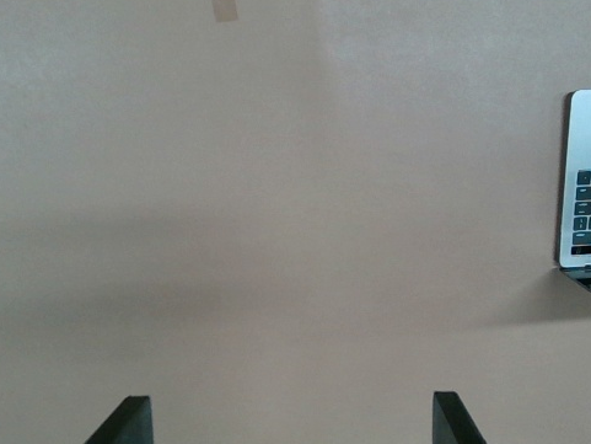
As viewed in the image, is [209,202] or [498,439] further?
[498,439]

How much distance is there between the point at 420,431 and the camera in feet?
2.023

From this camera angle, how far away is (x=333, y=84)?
0.519 metres

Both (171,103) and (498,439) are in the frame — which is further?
(498,439)

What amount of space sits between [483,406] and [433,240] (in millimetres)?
241

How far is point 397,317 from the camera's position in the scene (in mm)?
580

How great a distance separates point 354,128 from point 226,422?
0.401 m

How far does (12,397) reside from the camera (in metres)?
0.605

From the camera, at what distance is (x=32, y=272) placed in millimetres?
569

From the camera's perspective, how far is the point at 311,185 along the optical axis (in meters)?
0.544

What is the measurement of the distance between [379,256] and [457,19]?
10.92 inches

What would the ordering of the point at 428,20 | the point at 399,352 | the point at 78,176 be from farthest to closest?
the point at 399,352 > the point at 78,176 > the point at 428,20

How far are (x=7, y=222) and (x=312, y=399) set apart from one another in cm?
41.7

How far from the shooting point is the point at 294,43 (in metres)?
0.510

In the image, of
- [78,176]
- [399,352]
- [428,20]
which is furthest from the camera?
[399,352]

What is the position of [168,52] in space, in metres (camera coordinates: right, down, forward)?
(-0.134, -0.180, 0.513)

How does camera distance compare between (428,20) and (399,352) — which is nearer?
(428,20)

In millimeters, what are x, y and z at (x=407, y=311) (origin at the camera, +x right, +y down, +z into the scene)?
(138, 110, 579)

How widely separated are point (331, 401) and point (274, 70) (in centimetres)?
40.9

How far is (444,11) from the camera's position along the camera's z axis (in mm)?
501

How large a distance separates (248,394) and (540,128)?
475 millimetres

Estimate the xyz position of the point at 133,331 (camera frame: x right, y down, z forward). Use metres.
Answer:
(-0.195, 0.132, 0.585)

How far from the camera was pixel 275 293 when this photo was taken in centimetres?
57.4
